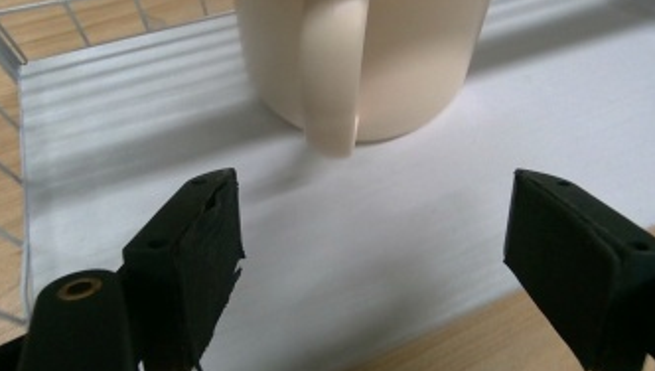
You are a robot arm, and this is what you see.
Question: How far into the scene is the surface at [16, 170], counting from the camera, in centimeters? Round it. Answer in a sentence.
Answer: It's about 17 centimeters away.

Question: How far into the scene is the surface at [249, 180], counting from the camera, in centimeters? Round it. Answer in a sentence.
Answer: It's about 15 centimeters away.

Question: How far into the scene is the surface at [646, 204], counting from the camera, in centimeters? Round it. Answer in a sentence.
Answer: It's about 15 centimeters away.

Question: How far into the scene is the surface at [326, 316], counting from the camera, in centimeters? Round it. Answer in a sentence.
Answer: It's about 13 centimeters away.

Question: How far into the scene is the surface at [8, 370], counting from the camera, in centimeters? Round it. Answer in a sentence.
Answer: It's about 6 centimeters away.

